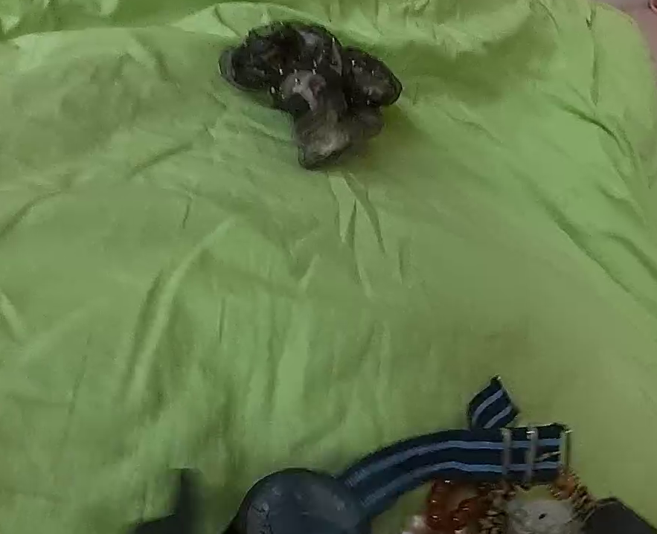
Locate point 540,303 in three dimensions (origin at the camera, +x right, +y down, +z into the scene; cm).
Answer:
(13.2, 1.6, 26.3)

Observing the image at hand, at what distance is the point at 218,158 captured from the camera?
0.697ft

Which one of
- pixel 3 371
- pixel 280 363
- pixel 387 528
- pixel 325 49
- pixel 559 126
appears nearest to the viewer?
pixel 3 371

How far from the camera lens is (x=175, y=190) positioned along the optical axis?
0.611ft

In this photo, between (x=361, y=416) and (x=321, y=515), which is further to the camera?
(x=361, y=416)

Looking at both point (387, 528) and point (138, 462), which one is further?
point (387, 528)

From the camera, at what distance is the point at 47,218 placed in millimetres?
149

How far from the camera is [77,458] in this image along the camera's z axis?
0.336ft

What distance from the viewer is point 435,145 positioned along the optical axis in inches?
12.54

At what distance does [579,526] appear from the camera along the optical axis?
0.13 m

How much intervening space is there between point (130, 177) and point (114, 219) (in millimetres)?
28

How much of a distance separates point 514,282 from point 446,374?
0.340ft

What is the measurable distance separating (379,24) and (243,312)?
26.7cm

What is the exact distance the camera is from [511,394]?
0.20m

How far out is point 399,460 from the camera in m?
0.15

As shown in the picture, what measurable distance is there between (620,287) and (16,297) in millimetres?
406

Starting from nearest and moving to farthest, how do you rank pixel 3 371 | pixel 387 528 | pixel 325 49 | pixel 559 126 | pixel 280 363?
pixel 3 371
pixel 387 528
pixel 280 363
pixel 325 49
pixel 559 126

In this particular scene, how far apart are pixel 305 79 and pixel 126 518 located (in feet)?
0.68

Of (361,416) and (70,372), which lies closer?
(70,372)

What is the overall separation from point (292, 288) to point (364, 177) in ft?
0.34

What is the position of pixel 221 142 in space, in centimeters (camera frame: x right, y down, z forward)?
(-5.2, -6.5, 22.4)

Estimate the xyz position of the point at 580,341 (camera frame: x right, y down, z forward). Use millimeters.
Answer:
(166, 38, 263)

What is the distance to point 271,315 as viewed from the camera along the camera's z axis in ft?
0.54
